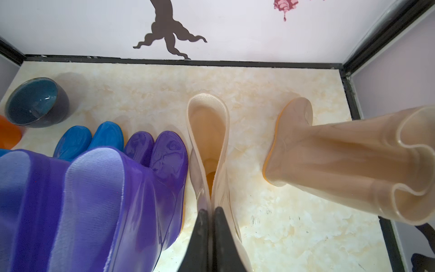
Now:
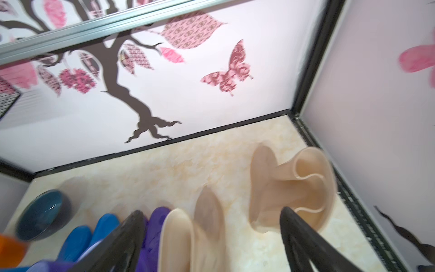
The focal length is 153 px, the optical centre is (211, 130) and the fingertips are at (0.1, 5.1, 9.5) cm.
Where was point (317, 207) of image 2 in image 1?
[419, 189]
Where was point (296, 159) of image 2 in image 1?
[406, 120]
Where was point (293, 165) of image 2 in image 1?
[399, 126]
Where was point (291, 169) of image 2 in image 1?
[388, 131]
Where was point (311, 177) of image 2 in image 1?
[418, 147]
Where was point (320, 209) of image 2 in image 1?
[422, 192]
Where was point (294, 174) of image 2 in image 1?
[396, 138]
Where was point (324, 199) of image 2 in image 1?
[428, 181]
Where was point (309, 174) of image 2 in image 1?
[418, 144]
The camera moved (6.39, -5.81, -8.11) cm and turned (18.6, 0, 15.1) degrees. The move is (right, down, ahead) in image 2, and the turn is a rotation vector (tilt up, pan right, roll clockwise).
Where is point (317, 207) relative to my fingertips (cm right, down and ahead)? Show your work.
In image 1: (419, 189)
Lens distortion: small
With the camera's turn undone = (419, 189) rotated by (-18.6, 0, -15.1) degrees = (463, 185)
Disparity in x = 463 - 317 = 146 px
Pixels from centre = 463 - 211 = 252 px
Depth = (focal length * move right - pixels from centre * move ahead) / disparity = (153 * 6.39 - 252 * (-8.11)) / 146 = (977.67 - (-2043.72)) / 146 = 3021.39 / 146 = 20.7 cm
Right of the camera: about 14.4 cm
Down from the camera: about 9.8 cm
Offset = (right, down, depth) - fingertips = (14.4, 9.8, 20.7) - (0.1, 5.1, 9.5) = (14.3, 4.7, 11.2) cm
If I closed now, would that point be between the fingertips? no
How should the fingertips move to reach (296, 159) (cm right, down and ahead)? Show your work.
In image 1: (406, 120)
Lens distortion: small
With the camera's turn undone = (406, 120) rotated by (-18.6, 0, -15.1) degrees = (399, 119)
Disparity in x = 399 - 296 = 103 px
Pixels from centre = 399 - 211 = 188 px
Depth = (focal length * move right - pixels from centre * move ahead) / disparity = (153 * 6.39 - 188 * (-8.11)) / 103 = (977.67 - (-1524.68)) / 103 = 2502.35 / 103 = 24.3 cm
Right of the camera: about 13.5 cm
Down from the camera: about 4.3 cm
Offset = (right, down, depth) - fingertips = (13.5, 4.3, 24.3) - (0.1, 5.1, 9.5) = (13.4, -0.8, 14.8) cm
If I closed now, would that point be between the fingertips? no
